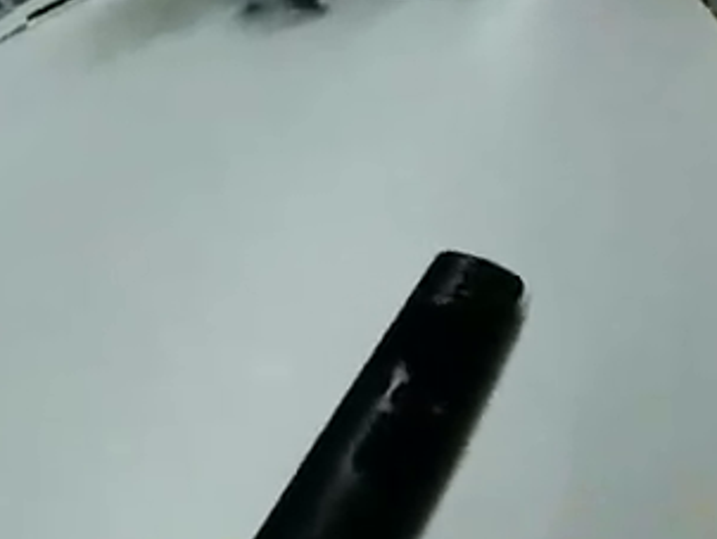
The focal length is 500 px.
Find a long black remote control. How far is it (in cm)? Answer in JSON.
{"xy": [338, 535], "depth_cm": 13.2}
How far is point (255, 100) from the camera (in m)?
0.291
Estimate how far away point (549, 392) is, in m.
0.175
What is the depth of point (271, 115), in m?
0.279
